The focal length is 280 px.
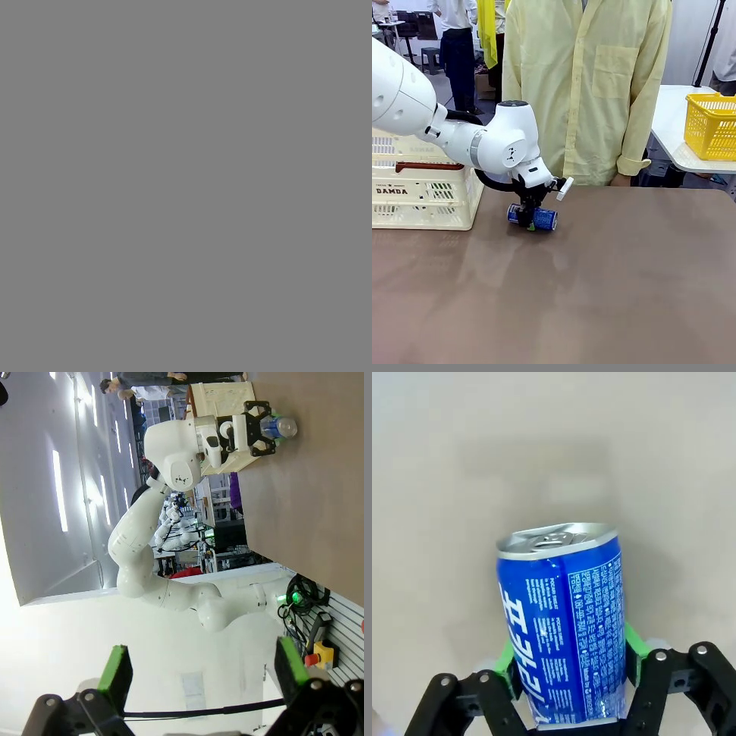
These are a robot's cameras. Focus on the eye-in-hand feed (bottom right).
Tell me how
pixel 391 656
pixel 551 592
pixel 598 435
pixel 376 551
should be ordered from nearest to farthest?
1. pixel 551 592
2. pixel 598 435
3. pixel 376 551
4. pixel 391 656

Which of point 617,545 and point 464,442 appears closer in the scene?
point 617,545

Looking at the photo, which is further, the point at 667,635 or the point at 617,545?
the point at 667,635

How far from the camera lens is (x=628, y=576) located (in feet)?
0.493

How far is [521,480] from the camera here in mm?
140

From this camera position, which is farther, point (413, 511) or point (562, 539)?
point (413, 511)

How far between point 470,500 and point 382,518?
0.063 meters

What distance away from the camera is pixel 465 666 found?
171 millimetres

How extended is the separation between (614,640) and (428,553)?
115mm

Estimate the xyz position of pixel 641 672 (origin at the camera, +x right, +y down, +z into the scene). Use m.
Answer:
(0.038, 0.052, 0.108)

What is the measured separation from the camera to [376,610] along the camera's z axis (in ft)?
0.540

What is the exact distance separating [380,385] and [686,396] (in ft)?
0.611

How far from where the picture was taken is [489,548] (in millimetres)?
149

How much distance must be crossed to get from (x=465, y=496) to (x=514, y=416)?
0.167 ft

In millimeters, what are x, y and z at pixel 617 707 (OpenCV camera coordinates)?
(29, 71, 110)

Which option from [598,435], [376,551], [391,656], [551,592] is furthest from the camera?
[391,656]

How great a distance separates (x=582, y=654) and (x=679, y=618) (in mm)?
90

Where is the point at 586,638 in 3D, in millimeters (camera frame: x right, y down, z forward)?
(12, 31, 96)

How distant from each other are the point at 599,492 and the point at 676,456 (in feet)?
0.156

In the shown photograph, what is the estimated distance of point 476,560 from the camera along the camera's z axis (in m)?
0.152

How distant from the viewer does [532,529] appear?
5.20 inches

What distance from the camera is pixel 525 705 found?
0.583 ft

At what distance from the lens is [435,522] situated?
0.483 feet
